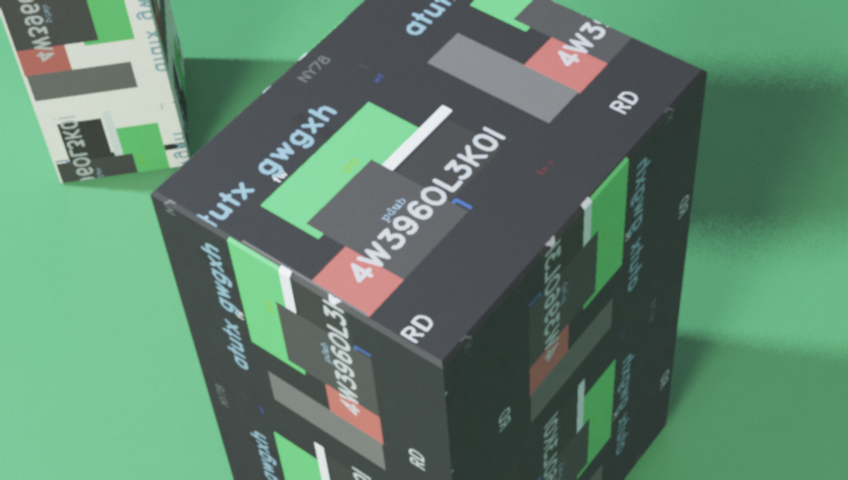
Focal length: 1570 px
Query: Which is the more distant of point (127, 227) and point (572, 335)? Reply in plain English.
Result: The more distant is point (127, 227).
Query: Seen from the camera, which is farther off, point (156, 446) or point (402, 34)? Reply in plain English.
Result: That would be point (156, 446).
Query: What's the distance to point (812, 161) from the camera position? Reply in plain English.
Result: About 44.0 cm.
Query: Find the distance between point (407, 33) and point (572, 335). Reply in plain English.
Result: My estimate is 6.6 cm.
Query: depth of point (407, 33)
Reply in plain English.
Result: The depth is 30.3 cm.
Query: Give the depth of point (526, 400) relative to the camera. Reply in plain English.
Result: Somewhere near 29.4 cm.
